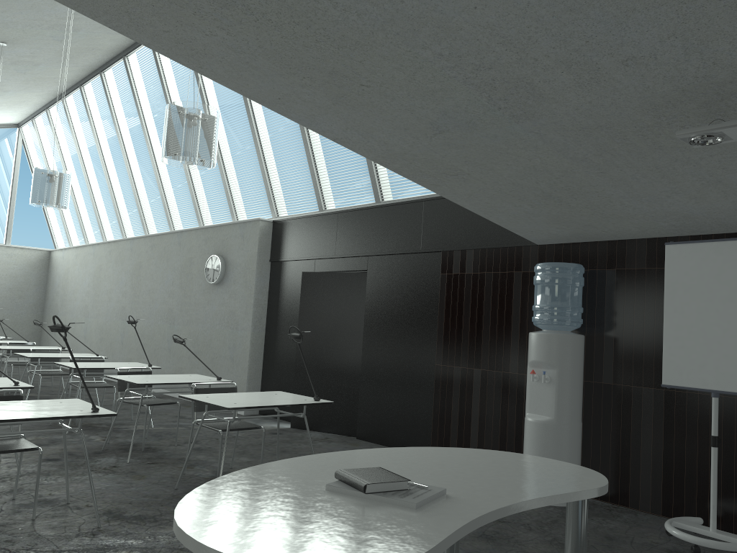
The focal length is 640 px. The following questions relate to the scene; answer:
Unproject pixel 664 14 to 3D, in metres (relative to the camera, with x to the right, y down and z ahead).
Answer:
(1.05, -0.93, 2.27)

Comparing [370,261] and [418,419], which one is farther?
[370,261]

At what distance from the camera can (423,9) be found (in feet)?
8.15

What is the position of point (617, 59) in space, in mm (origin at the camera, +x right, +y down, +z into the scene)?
(1009, -878, 2582)

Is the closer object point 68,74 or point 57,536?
point 57,536

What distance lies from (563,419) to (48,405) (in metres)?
3.46

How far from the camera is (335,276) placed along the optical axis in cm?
726

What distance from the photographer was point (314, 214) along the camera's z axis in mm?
7773

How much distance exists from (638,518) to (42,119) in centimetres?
1353

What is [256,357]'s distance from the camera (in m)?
8.23

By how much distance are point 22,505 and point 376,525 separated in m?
3.32

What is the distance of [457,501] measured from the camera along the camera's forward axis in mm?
1870

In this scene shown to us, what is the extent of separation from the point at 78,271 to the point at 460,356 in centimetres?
992

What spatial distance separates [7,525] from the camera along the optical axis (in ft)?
11.9

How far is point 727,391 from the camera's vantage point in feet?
12.8

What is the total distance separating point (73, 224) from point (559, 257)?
38.4 ft

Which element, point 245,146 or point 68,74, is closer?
point 245,146

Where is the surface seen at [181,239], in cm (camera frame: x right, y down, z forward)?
(-289, -57, 987)

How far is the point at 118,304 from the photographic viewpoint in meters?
11.4

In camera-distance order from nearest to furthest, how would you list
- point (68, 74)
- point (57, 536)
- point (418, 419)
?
point (57, 536) < point (418, 419) < point (68, 74)

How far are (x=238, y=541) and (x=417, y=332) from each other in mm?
4978

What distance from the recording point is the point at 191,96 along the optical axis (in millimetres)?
9190

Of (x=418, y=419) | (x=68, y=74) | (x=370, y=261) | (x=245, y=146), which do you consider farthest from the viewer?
(x=68, y=74)
